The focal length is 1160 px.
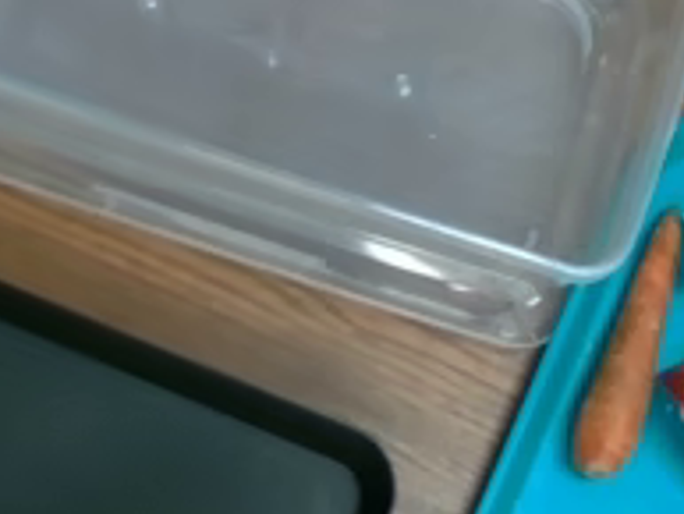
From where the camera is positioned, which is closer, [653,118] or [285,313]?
[653,118]

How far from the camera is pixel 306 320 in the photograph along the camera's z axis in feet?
1.649

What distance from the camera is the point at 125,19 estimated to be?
53.0cm

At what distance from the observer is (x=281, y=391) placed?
493 mm

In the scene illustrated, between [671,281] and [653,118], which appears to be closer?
[653,118]

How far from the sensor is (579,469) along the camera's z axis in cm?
48.7

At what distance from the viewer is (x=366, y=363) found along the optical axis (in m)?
0.499

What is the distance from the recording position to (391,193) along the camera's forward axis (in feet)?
1.697

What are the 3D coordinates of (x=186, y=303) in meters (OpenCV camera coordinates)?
(-0.065, 0.021, 0.501)

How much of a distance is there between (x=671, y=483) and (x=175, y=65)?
0.285 m

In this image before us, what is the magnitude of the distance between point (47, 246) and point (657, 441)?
276mm

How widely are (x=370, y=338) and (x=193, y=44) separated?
6.00 inches

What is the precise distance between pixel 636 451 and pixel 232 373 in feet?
0.586

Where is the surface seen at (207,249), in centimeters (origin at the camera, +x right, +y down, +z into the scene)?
(-5.7, -0.2, 50.8)

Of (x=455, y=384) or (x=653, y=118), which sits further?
(x=455, y=384)

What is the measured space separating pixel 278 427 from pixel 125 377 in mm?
66

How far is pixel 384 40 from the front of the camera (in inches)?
21.10

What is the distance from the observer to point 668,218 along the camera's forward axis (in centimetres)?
50.9

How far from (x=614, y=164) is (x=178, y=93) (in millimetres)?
192

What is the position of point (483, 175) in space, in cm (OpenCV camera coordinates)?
(6.5, -3.6, 52.2)

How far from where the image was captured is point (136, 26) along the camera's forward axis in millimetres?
529
